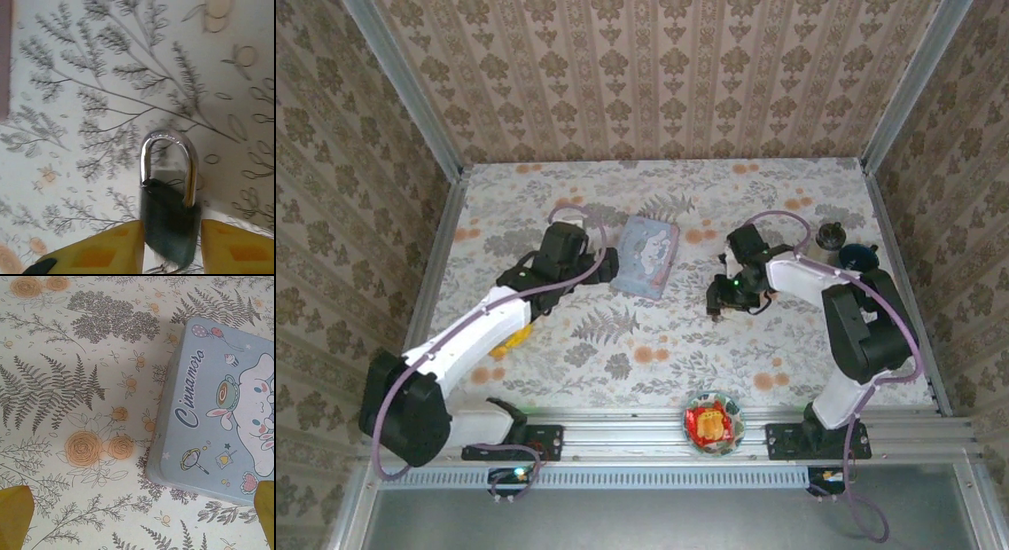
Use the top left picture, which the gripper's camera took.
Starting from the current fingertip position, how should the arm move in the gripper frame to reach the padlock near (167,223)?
left by 0.2cm, up by 0.1cm, forward by 0.3cm

